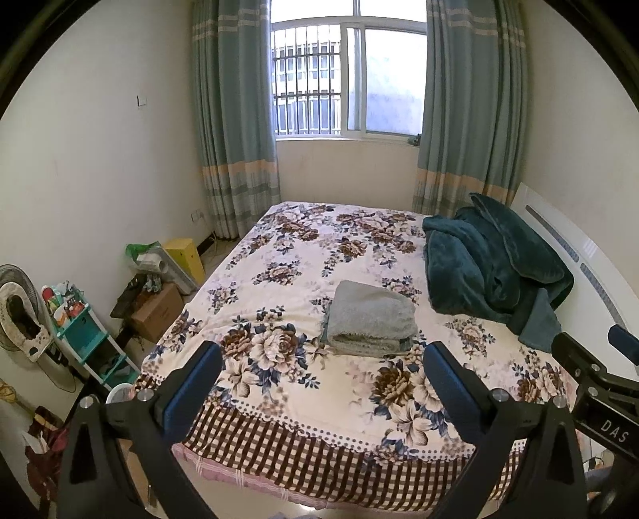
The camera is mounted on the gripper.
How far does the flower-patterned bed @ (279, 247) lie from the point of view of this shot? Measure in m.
Somewhere near 1.307 metres.
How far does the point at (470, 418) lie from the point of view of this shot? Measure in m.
Somewhere near 0.075 metres.
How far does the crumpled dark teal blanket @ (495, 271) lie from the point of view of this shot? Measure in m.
Somewhere near 0.834 metres.
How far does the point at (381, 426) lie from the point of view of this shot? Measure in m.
Somewhere near 0.588 metres.
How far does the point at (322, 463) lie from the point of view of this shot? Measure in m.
Somewhere near 0.502 metres.
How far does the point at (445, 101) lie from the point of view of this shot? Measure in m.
Somewhere near 1.216 metres.
